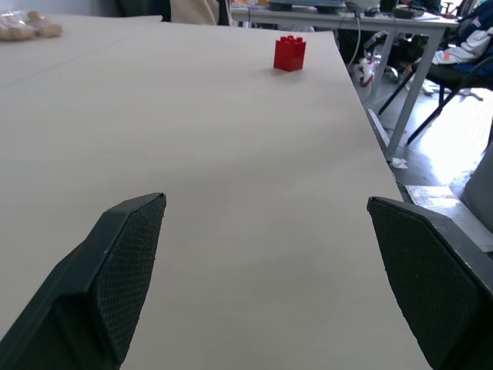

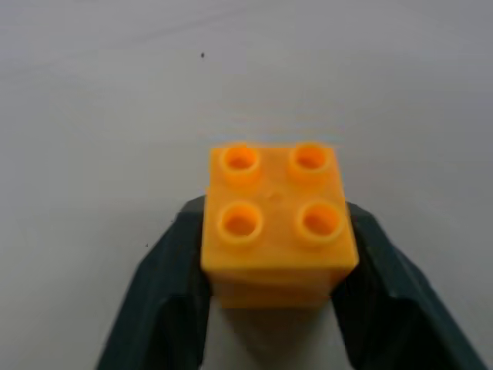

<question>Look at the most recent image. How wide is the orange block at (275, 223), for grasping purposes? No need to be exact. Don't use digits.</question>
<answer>Thirty-three millimetres.</answer>
